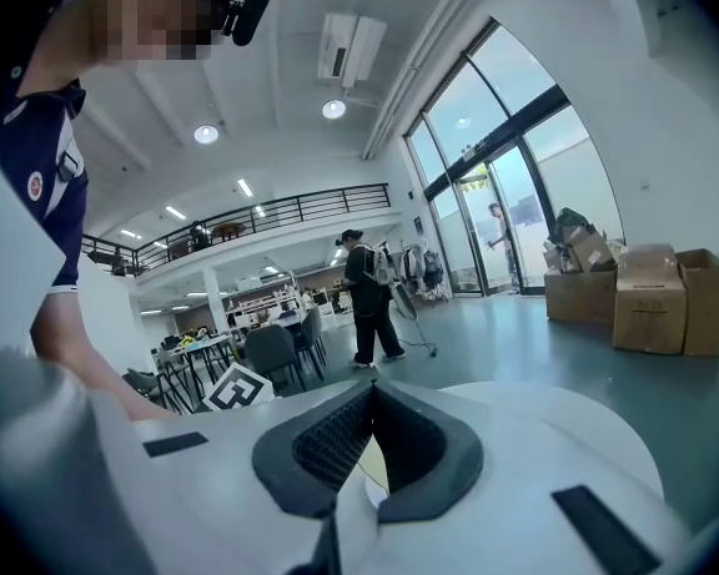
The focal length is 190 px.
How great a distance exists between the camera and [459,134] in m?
2.735

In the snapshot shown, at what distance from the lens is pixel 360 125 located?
15.371ft

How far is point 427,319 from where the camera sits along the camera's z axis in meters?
3.296

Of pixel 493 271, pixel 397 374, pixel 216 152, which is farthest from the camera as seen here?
pixel 216 152

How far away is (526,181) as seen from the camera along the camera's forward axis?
78.11 inches

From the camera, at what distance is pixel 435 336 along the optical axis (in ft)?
8.139

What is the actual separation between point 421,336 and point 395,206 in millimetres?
3855

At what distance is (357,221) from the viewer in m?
4.830

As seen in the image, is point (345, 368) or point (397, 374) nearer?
point (397, 374)

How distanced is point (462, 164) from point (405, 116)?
2011mm

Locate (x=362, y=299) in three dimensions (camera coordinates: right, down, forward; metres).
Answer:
(0.032, 0.132, 1.975)

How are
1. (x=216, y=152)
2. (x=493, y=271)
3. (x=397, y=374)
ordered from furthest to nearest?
1. (x=216, y=152)
2. (x=493, y=271)
3. (x=397, y=374)

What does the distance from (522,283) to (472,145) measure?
2.626 m

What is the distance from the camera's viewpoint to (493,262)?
9.923 ft

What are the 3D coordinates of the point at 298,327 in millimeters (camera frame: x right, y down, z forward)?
(-693, 454, 2091)

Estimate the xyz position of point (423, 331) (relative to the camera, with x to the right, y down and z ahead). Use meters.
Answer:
(1.003, 0.688, 2.810)

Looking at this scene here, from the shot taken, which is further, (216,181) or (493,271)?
(216,181)

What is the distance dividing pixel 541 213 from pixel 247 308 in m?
6.170

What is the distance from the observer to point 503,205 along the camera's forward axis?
2493 mm

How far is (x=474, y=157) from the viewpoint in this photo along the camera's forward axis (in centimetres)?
261.0

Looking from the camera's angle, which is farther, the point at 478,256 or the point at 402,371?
the point at 478,256

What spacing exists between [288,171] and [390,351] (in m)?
5.470

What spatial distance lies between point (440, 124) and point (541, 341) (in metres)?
4.383
